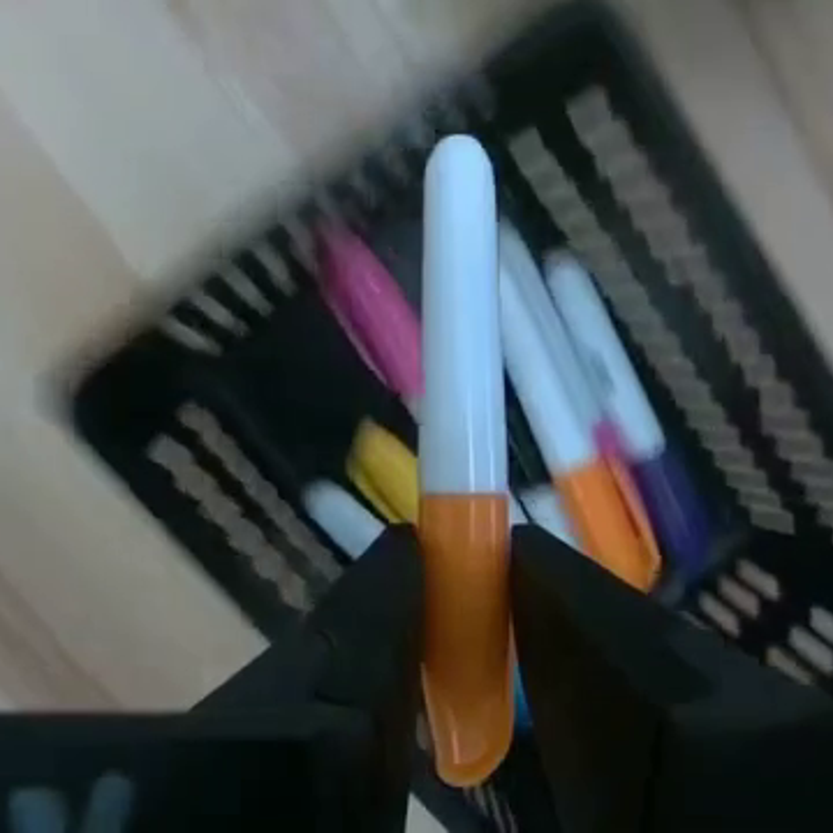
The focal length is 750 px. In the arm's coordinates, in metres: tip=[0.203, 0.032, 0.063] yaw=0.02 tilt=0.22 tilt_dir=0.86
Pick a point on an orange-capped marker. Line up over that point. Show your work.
Orange-capped marker: pixel (459, 417)
Spot straight below the gripper: (464, 547)
Offset right in the image ~ -0.003 m
Offset up in the image ~ 0.020 m
Image right, in the arm's axes = (cos(yaw), sin(yaw)) = (cos(0.02), sin(0.02)) = (1.000, 0.020)
Image up, in the arm's axes = (-sin(yaw), cos(yaw)) = (-0.020, 1.000)
Move = offset right * image right + offset up * image up = -0.003 * (1.000, 0.020) + 0.020 * (-0.020, 1.000) = (-0.003, 0.020) m
Goal = tip + move = (0.203, 0.032) + (-0.003, 0.020) = (0.200, 0.052) m
Distance to move = sqrt((-0.003)**2 + 0.020**2) = 0.02022 m
Lined up already (within 0.02 m)? 0.02022 >= 0.02, so no
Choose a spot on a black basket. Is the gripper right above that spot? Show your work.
Black basket: pixel (806, 496)
Spot straight below the gripper: (464, 547)
Offset right in the image ~ 0.092 m
Offset up in the image ~ -0.010 m (measured parallel to the ground, though from here the point appears above the landing spot)
Image right, in the arm's axes = (cos(yaw), sin(yaw)) = (cos(0.02), sin(0.02)) = (1.000, 0.020)
Image up, in the arm's axes = (-sin(yaw), cos(yaw)) = (-0.020, 1.000)
Move = offset right * image right + offset up * image up = 0.092 * (1.000, 0.020) + (-0.010) * (-0.020, 1.000) = (0.092, -0.008) m
Goal = tip + move = (0.203, 0.032) + (0.092, -0.008) = (0.295, 0.024) m
Distance to move = sqrt(0.092**2 + (-0.008)**2) = 0.092 m
Lined up (within 0.02 m)? 0.092 >= 0.02, so no
